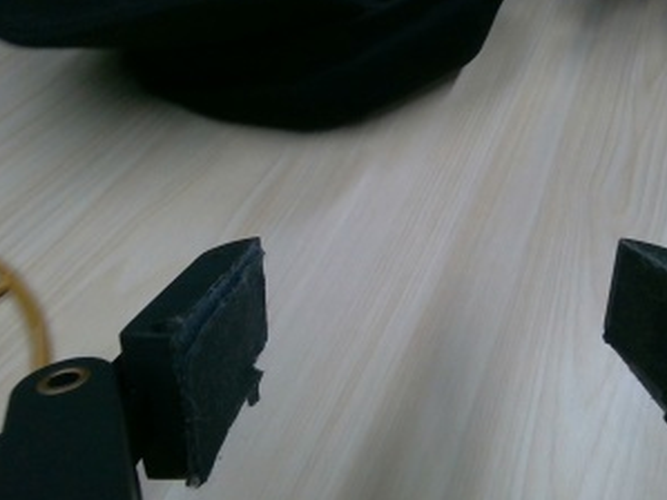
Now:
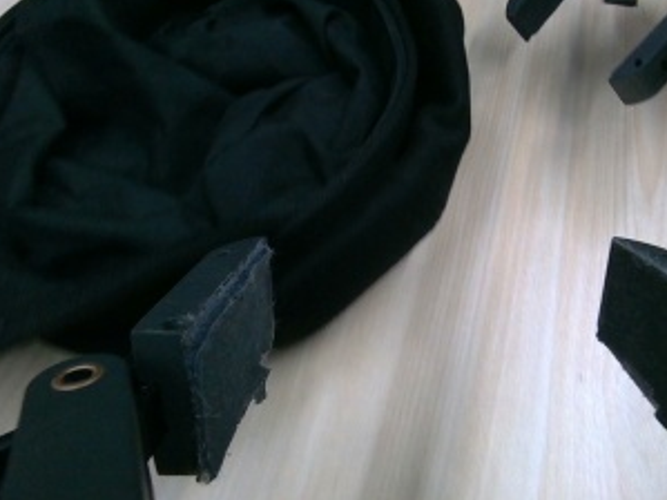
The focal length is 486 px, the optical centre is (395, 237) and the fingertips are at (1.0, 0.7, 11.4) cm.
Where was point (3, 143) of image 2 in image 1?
out of view
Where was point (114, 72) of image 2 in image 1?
out of view
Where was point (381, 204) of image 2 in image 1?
[437, 14]
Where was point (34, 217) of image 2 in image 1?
out of view
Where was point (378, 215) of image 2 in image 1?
[433, 21]
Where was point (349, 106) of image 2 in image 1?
out of view
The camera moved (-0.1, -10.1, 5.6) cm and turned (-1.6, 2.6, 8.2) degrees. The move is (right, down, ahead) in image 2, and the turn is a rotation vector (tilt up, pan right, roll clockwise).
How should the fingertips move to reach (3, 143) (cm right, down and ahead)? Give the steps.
Match in image 1: out of view, so can't triangulate
Estimated depth ≈ 19.1 cm
Right of the camera ≈ -15.6 cm
Down from the camera ≈ -3.7 cm
Offset = (right, down, depth) - fingertips = (-15.6, -3.7, 19.1) - (1.0, 0.7, 11.4) = (-16.6, -4.4, 7.7) cm
Between the fingers? no
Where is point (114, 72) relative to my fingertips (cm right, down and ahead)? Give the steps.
Match in image 1: out of view, so can't triangulate
Estimated depth ≈ 20.7 cm
Right of the camera ≈ -12.1 cm
Down from the camera ≈ -7.1 cm
Offset = (right, down, depth) - fingertips = (-12.1, -7.1, 20.7) - (1.0, 0.7, 11.4) = (-13.1, -7.8, 9.3) cm
Between the fingers? no
